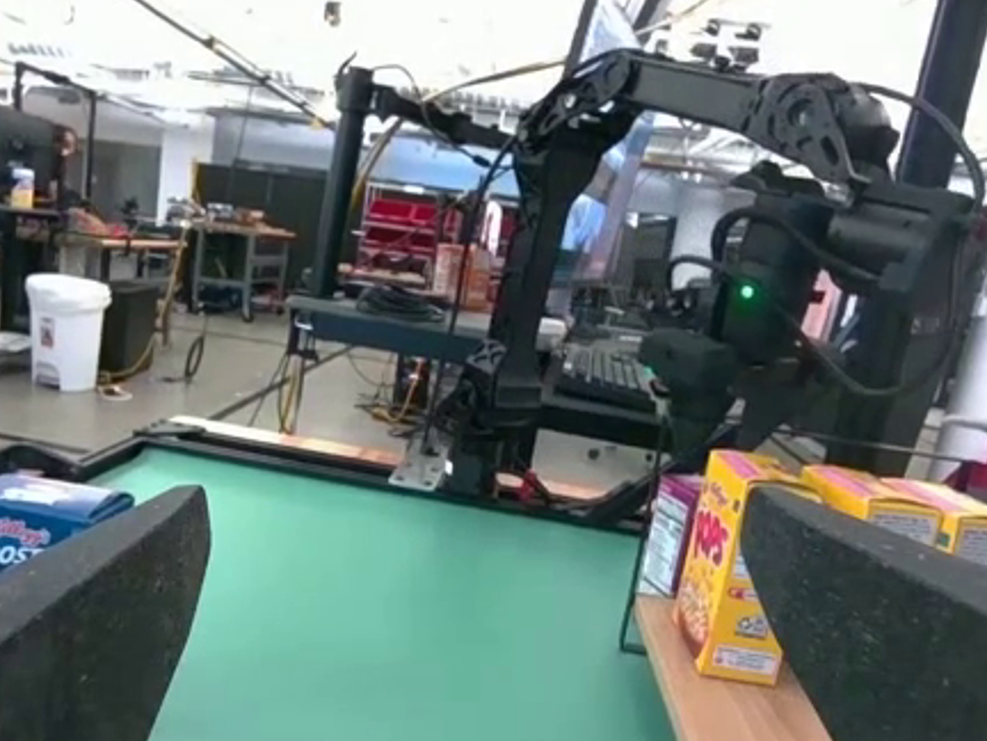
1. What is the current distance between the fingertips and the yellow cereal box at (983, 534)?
43.2 cm.
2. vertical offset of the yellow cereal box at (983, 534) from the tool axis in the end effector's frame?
Down: 15.9 cm.
